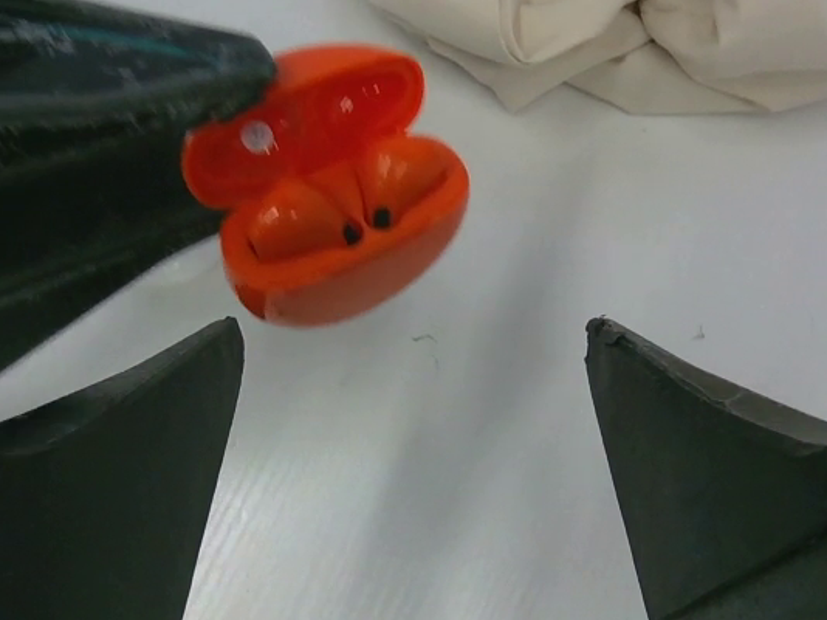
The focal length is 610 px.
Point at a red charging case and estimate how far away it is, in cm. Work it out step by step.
Location: (339, 101)
Opposite edges: (277, 65), (381, 300)
Span in the image = sqrt((381 - 277)^2 + (300 - 65)^2) = 257 px
True span: about 4.6 cm
Depth = focal length * true span / span in the image = 610 * 4.6 / 257 = 10.9 cm
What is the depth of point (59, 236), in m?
0.095
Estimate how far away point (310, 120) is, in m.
0.102
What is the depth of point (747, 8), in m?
0.221
